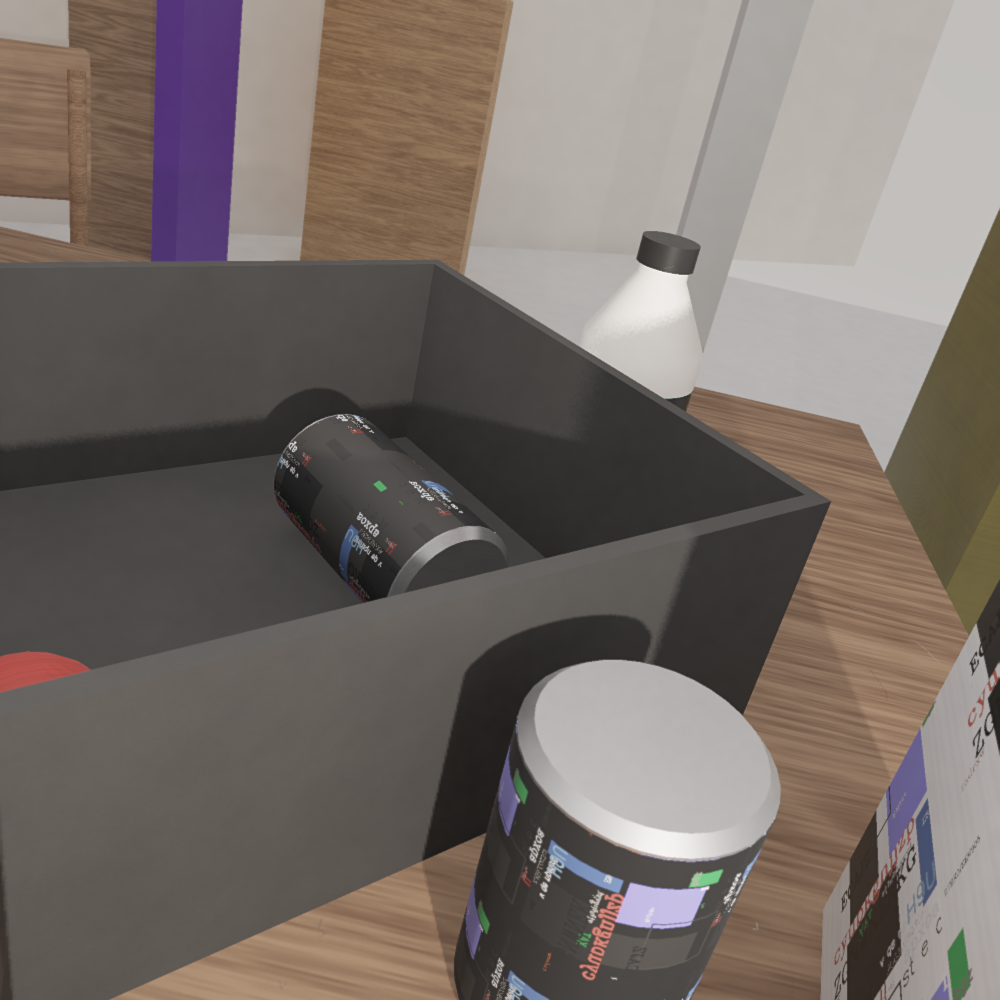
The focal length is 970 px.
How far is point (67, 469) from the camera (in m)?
0.512
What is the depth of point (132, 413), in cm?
51.8
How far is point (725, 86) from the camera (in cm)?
162.9
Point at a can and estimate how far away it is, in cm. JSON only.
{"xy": [615, 839], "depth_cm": 23.7}
